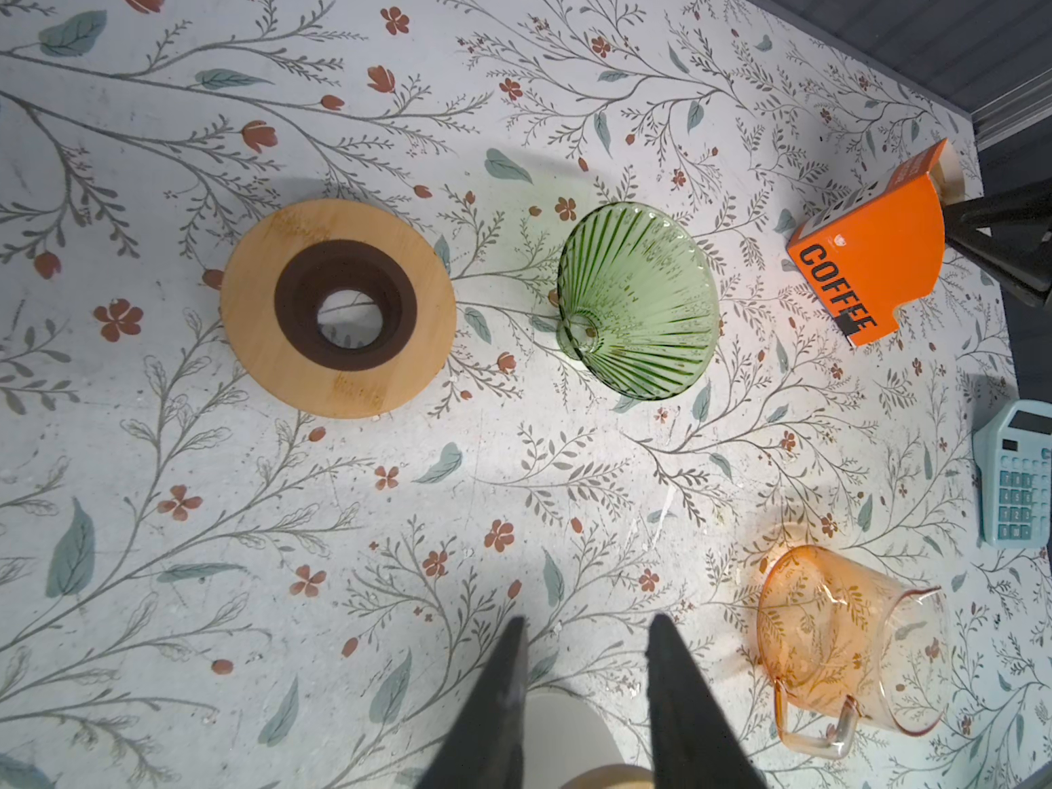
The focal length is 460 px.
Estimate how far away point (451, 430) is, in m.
0.257
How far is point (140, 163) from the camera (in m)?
0.212
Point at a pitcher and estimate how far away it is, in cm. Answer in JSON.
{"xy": [855, 651], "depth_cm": 28.8}
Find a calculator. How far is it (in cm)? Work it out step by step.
Pixel: (1014, 442)
Endpoints: (1001, 547), (1024, 400)
Size in pixels = √((1024 − 1001)² + (547 − 400)²) = 149 px
Actual size ≈ 14.6 cm
Distance from the camera = focal length × actual size / size in pixels = 460 × 14.6 / 149 = 45.1 cm
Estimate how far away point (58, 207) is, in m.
0.197
